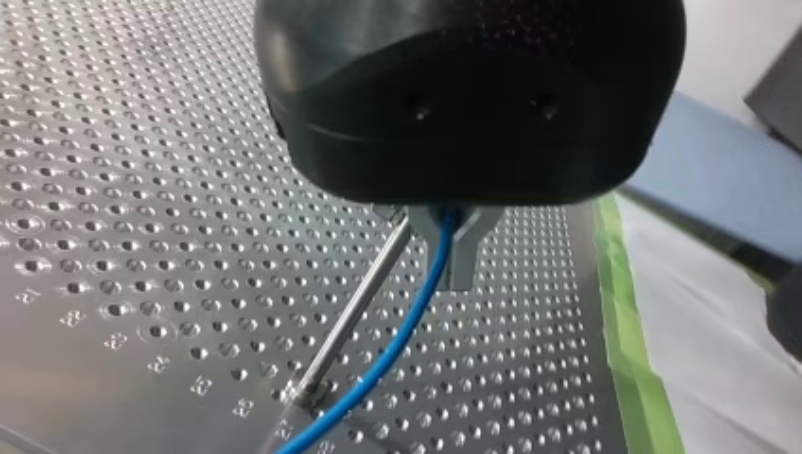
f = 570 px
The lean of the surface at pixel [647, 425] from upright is 89°.
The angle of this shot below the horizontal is 28°.
